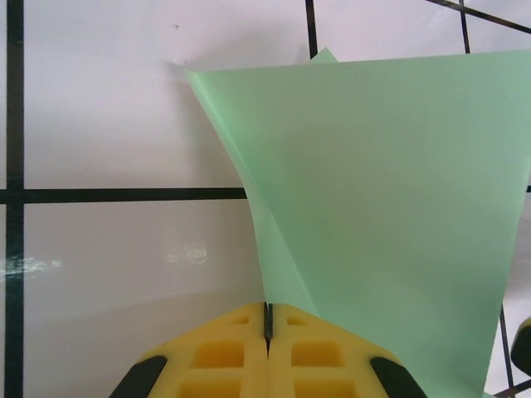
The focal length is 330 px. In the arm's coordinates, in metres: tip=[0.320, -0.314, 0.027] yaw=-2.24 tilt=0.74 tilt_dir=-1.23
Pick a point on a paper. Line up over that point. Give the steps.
Paper: at (381, 199)
Going straight down, the gripper lands at: (244, 309)
Offset right in the picture ≈ 0.062 m
Offset up in the picture ≈ 0.041 m
Picture right, in the arm's axes = (cos(yaw), sin(yaw)) = (cos(-2.24), sin(-2.24)) = (-0.620, -0.784)
Picture up, in the arm's axes = (-sin(yaw), cos(yaw)) = (0.784, -0.620)
Move = offset right × picture right + offset up × picture up = 0.062 × (-0.620, -0.784) + 0.041 × (0.784, -0.620) = (-0.006, -0.074) m
Target = tip + move = (0.320, -0.314) + (-0.006, -0.074) = (0.314, -0.388) m
Distance to move = √((-0.006)² + (-0.074)²) = 0.074 m
Already lined up (within 0.02 m)? 0.074 ≥ 0.02, so no
